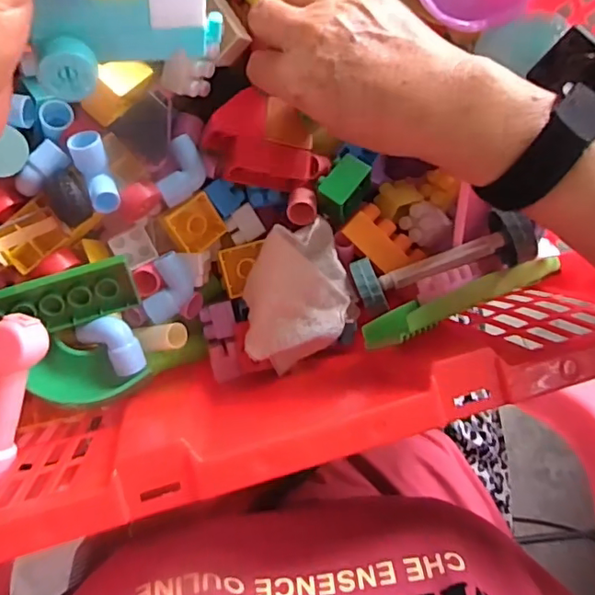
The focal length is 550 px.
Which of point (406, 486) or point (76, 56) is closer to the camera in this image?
point (76, 56)

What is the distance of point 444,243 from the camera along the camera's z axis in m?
0.374

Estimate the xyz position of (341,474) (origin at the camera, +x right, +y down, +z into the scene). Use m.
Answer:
(0.032, 0.129, 0.412)

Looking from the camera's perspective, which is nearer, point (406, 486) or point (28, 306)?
point (28, 306)

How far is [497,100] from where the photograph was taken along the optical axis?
0.795ft

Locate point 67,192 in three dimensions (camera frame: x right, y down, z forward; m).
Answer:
(-0.128, -0.058, 0.297)

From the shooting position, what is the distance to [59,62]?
211 millimetres

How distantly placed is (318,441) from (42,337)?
0.158 metres

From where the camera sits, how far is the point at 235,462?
0.254 metres

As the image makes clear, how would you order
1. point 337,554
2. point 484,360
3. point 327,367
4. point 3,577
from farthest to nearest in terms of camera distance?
point 3,577 > point 327,367 > point 337,554 > point 484,360

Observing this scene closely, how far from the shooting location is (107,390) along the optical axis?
31.5 centimetres

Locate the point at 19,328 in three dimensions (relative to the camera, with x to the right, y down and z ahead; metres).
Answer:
(-0.145, 0.016, 0.282)

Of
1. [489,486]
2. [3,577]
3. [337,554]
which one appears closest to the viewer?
[337,554]

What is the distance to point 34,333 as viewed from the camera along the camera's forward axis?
0.946 feet

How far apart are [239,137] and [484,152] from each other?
0.146 meters

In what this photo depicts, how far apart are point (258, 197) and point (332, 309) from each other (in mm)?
89

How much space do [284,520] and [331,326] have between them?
0.120 meters

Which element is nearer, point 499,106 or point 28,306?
point 499,106

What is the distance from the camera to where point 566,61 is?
0.881 ft

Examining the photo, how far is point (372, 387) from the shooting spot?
1.028ft

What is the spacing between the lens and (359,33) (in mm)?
260

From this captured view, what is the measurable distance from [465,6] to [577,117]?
0.465 feet

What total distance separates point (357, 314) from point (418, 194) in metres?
0.096
